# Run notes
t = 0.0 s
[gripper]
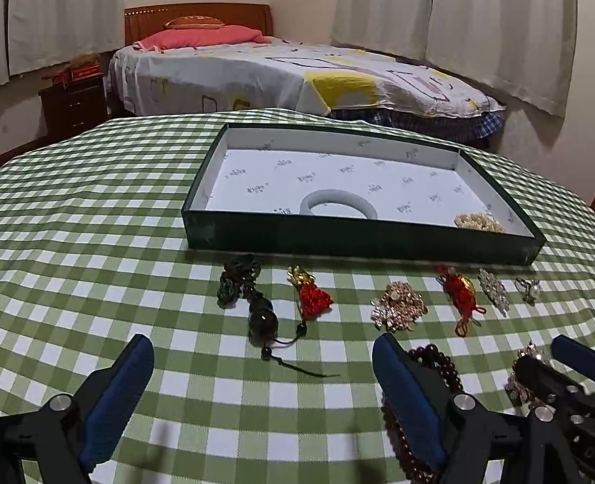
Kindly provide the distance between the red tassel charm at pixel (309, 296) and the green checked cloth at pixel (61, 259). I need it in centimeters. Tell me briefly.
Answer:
Somewhere around 20.1 centimeters.
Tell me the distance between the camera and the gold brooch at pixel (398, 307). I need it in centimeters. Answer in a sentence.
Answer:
The gold brooch at pixel (398, 307) sits about 19.5 centimeters away.
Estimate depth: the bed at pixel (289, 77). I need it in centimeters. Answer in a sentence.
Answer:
I'd say 60.6 centimeters.
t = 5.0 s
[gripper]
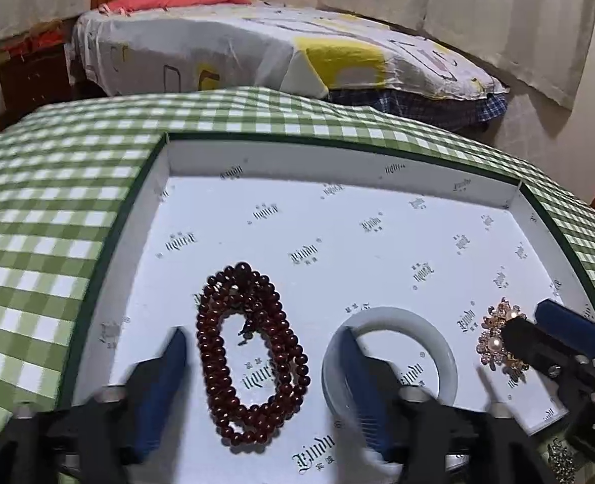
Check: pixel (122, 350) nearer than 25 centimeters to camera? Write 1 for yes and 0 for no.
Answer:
1
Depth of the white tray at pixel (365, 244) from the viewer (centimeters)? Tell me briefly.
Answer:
19.6 centimeters, roughly.
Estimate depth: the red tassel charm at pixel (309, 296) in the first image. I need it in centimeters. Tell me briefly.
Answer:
Looks like 19.2 centimeters.
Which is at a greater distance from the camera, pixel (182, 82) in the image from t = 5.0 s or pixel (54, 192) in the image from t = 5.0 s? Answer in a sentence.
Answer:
I'd go with pixel (182, 82) in the image from t = 5.0 s.
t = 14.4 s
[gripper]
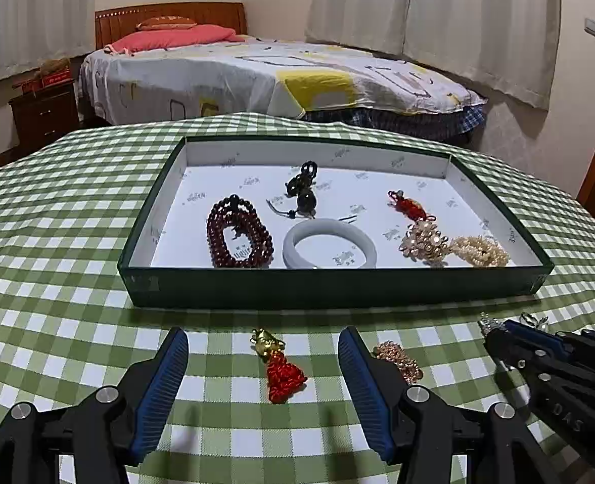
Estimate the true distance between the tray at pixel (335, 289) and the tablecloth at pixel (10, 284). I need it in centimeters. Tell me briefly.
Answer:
About 24.8 centimeters.
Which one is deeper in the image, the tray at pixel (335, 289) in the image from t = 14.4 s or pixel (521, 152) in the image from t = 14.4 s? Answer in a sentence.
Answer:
I think pixel (521, 152) in the image from t = 14.4 s.
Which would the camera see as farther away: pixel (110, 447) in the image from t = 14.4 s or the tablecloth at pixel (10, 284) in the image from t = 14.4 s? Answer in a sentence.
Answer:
That would be the tablecloth at pixel (10, 284) in the image from t = 14.4 s.
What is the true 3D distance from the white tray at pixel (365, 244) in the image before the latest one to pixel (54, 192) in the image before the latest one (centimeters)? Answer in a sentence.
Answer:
My estimate is 23.8 centimeters.
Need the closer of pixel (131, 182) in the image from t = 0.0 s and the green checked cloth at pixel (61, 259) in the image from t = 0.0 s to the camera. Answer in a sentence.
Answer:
The green checked cloth at pixel (61, 259) in the image from t = 0.0 s is nearer the lens.
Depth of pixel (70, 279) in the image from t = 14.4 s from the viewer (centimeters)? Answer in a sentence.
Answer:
That's 18.2 centimeters.
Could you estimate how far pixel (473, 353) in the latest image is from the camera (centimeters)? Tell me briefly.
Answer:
Roughly 17.3 centimeters.
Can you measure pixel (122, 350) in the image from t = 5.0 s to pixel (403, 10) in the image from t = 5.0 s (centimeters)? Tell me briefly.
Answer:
Somewhere around 192.4 centimeters.
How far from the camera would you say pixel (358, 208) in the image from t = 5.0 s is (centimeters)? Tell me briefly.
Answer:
22.1 centimeters from the camera.
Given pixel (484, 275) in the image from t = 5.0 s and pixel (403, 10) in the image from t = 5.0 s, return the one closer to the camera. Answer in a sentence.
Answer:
That's pixel (484, 275) in the image from t = 5.0 s.
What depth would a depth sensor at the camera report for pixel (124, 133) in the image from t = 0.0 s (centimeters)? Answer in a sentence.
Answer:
That's 43.3 centimeters.
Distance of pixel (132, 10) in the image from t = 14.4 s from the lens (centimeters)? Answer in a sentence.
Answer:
Its depth is about 162.7 centimeters.
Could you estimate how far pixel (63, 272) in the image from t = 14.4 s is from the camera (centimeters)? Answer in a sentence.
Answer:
The depth is 18.6 centimeters.
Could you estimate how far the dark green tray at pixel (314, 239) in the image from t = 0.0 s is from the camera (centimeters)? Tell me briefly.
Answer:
22.5 centimeters.
